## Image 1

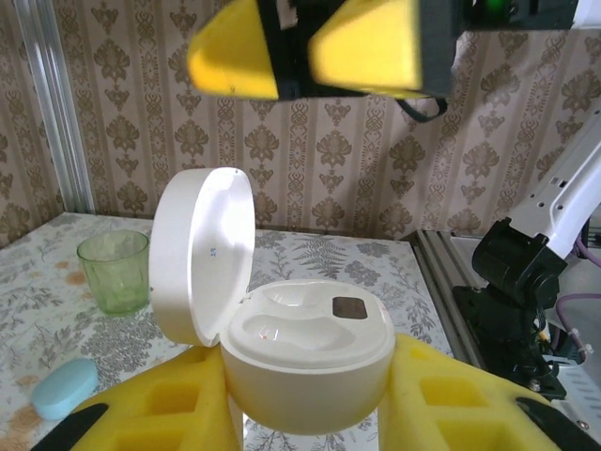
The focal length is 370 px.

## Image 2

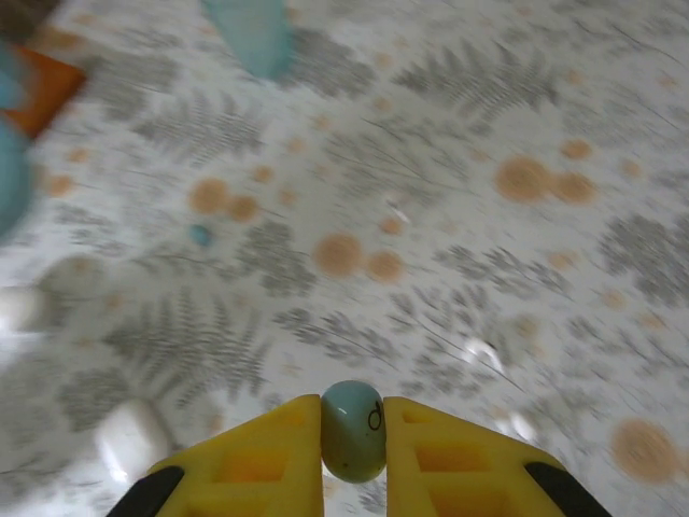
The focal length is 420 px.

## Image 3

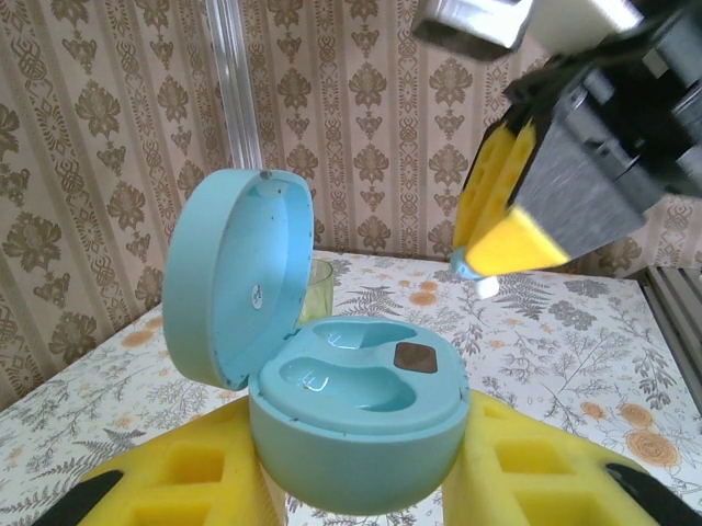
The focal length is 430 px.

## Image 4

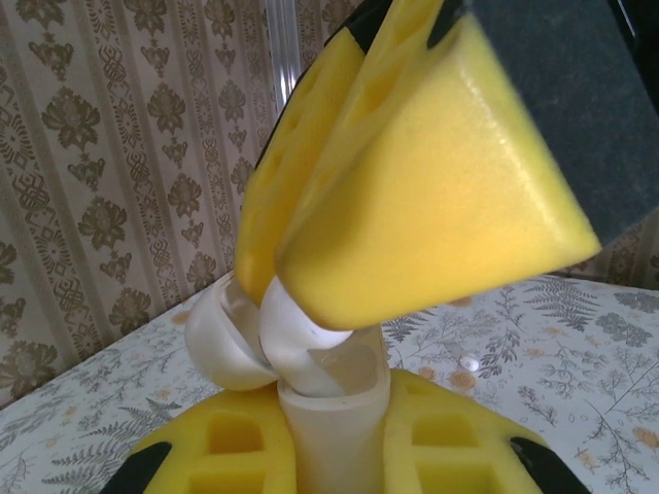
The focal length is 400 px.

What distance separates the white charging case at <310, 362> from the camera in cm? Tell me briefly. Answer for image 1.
Maybe 6.6 cm.

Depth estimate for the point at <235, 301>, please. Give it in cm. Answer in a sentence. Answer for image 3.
It's about 8.4 cm away.

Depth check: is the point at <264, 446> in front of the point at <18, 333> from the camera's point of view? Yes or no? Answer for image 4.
Yes

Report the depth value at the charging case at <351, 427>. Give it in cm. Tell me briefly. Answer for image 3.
Estimated at 6.3 cm.

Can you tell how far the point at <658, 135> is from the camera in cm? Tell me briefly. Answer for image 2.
About 35.9 cm from the camera.

